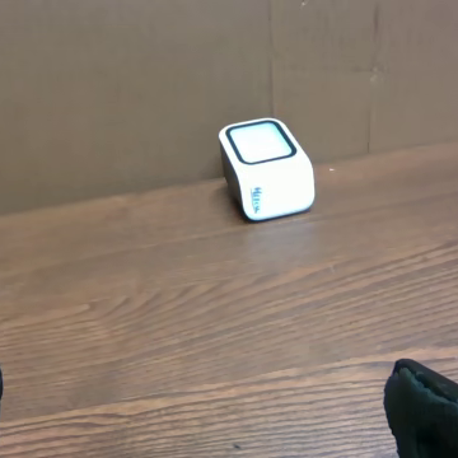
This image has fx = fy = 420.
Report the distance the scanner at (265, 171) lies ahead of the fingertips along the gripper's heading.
About 0.379 m.
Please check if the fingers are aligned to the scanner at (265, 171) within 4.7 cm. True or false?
False.
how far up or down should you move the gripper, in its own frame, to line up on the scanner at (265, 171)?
0.074 m down.
